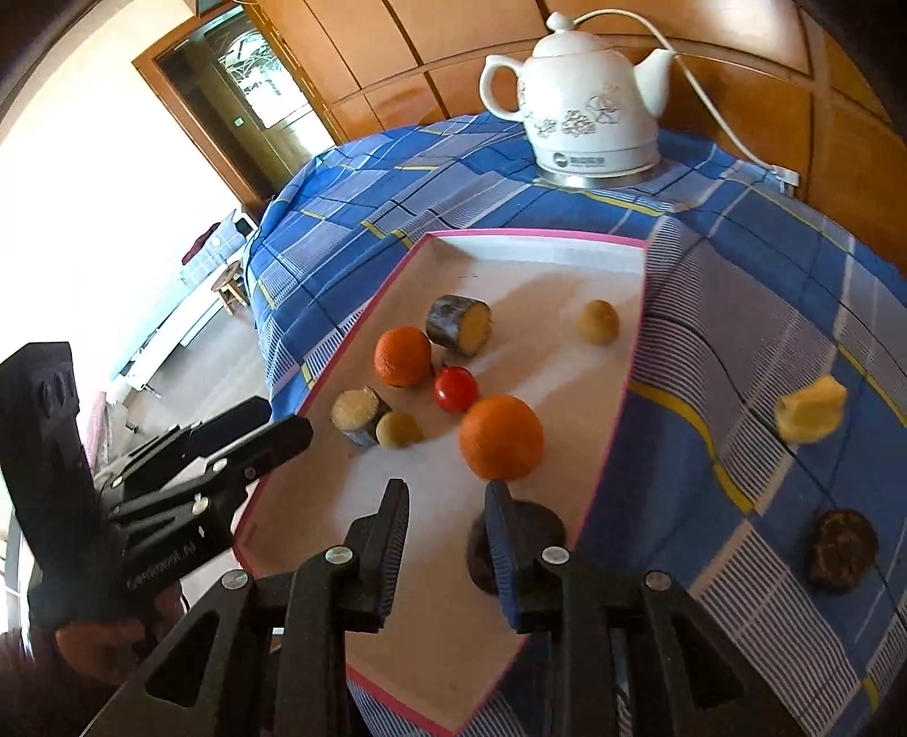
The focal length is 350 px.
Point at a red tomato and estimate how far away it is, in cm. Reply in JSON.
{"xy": [454, 385], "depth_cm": 19.5}
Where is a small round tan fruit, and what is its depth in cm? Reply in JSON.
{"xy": [600, 323], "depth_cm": 18.1}
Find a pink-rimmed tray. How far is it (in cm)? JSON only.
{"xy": [445, 646], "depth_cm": 14.1}
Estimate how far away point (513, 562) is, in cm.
7.7
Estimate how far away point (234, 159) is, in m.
2.611
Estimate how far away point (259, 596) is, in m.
0.063
